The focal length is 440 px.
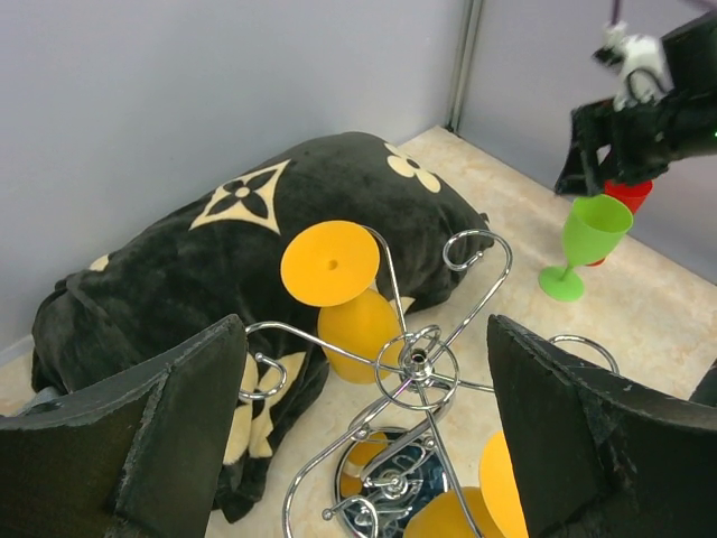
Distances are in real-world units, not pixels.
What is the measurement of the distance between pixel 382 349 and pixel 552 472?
26.5 cm

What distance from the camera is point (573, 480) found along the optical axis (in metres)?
0.086

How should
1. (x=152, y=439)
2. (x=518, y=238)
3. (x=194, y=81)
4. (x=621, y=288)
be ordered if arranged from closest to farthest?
(x=152, y=439)
(x=194, y=81)
(x=621, y=288)
(x=518, y=238)

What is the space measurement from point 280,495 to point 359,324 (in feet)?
0.969

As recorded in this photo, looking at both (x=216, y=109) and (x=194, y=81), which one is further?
(x=216, y=109)

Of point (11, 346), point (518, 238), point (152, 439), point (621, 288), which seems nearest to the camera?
point (152, 439)

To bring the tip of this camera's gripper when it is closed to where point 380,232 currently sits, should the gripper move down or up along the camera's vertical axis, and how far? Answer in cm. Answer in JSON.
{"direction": "up", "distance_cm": 6.8}

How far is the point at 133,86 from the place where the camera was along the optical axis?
55.8 cm

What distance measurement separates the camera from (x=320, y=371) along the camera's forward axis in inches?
21.48

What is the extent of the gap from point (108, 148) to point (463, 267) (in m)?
0.526

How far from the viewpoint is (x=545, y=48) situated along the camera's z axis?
0.813 meters

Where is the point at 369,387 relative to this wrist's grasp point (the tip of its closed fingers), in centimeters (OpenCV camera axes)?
(0.6, 14.7, 47.1)

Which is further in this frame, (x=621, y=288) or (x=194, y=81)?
(x=621, y=288)

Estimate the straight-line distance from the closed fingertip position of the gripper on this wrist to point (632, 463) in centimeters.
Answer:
9.3

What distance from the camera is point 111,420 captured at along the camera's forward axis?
7.1 cm

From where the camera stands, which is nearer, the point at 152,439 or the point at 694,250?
the point at 152,439

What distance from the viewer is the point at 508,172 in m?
0.932

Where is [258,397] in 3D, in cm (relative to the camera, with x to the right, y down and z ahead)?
(-11.2, 13.5, 46.3)

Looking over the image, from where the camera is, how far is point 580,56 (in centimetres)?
77.1

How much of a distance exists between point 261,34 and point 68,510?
0.688 meters

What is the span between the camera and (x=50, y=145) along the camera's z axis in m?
0.535

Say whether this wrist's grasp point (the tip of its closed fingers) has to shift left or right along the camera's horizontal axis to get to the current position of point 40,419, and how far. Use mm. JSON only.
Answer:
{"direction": "left", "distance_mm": 48}

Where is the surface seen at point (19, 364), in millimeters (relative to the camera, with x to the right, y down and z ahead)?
(-513, 142, 645)

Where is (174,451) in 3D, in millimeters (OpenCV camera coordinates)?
(-41, 39, 94)

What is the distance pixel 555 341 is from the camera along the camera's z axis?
66.4 centimetres

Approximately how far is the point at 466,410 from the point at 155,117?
590 millimetres

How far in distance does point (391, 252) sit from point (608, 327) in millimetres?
382
